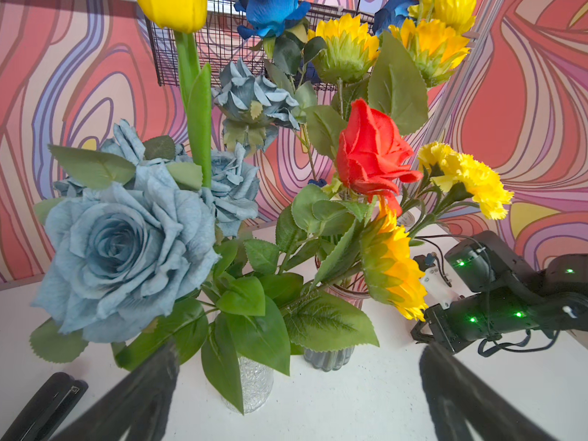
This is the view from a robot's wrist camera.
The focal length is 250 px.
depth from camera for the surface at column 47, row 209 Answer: 15.1 cm
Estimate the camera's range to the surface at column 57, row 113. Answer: 39.8 cm
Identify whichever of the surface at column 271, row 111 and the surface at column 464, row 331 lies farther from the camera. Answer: The surface at column 464, row 331
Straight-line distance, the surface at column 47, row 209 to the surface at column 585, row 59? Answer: 86.8 cm
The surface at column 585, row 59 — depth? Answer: 48.5 cm
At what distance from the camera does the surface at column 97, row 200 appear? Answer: 15.1 cm
